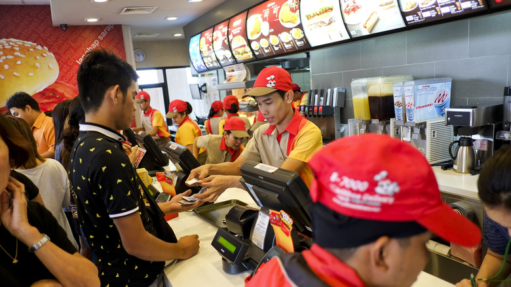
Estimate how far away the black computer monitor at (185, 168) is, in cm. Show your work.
Edge pixels: (178, 144), (192, 194)
Physical size ≈ 34.9 cm
Size in the image = √((192 − 178)² + (194 − 144)²) = 52 px
Focal length ≈ 360 px
Distance from the camera = focal length × physical size / size in the image = 360 × 34.9 / 52 = 241.6 cm
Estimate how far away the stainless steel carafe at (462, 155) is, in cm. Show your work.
Edge pixels: (462, 136), (462, 173)
Physical size ≈ 27.9 cm
Size in the image = 173 − 136 = 37 px
Distance from the camera = focal length × physical size / size in the image = 360 × 27.9 / 37 = 271.5 cm
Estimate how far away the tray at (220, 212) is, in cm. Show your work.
Edge pixels: (196, 215), (247, 204)
Physical size ≈ 34.7 cm
Size in the image = √((247 − 196)² + (215 − 204)²) = 52 px
Distance from the camera = focal length × physical size / size in the image = 360 × 34.7 / 52 = 240.2 cm
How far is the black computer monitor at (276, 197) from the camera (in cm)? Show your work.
Edge pixels: (245, 163), (311, 237)
Physical size ≈ 35.5 cm
Size in the image = √((311 − 245)² + (237 − 163)²) = 99 px
Distance from the camera = focal length × physical size / size in the image = 360 × 35.5 / 99 = 129.1 cm
